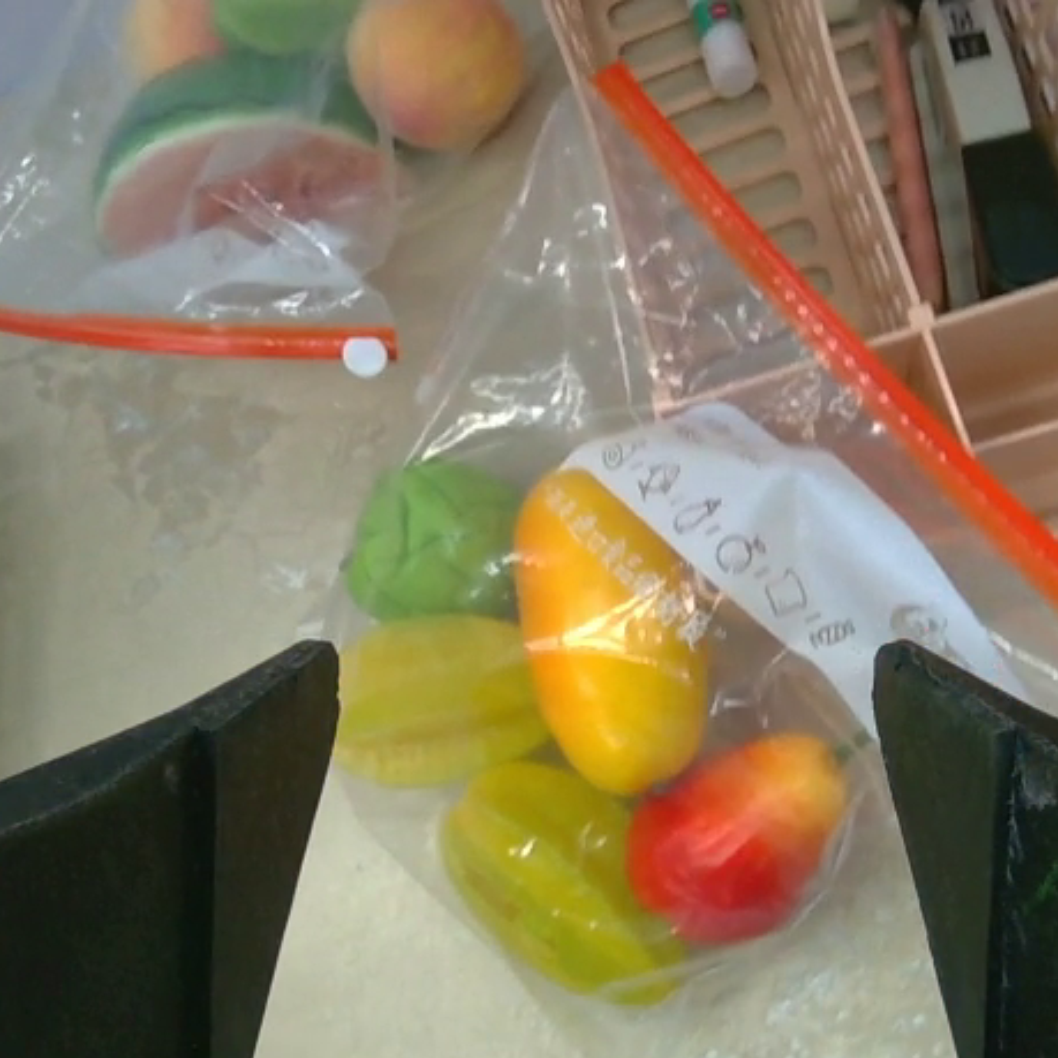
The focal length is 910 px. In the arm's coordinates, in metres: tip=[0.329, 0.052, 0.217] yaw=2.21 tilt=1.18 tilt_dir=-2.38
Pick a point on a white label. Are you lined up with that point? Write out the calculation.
White label: at (768, 517)
Going straight down, the gripper lands at: (743, 733)
Gap right in the picture ≈ 0.020 m
Gap up in the picture ≈ 0.046 m
Picture right, in the arm's axes = (cos(yaw), sin(yaw)) = (cos(2.21), sin(2.21)) = (-0.597, 0.803)
Picture up, in the arm's axes = (-sin(yaw), cos(yaw)) = (-0.803, -0.597)
Move = gap right * picture right + gap up * picture up = 0.020 * (-0.597, 0.803) + 0.046 * (-0.803, -0.597) = (-0.049, -0.011) m
Goal = tip + move = (0.329, 0.052) + (-0.049, -0.011) = (0.280, 0.041) m
Distance to move = sqrt((-0.049)^2 + (-0.011)^2) = 0.050 m
Lined up (within 0.02 m)? 0.050 >= 0.02, so no
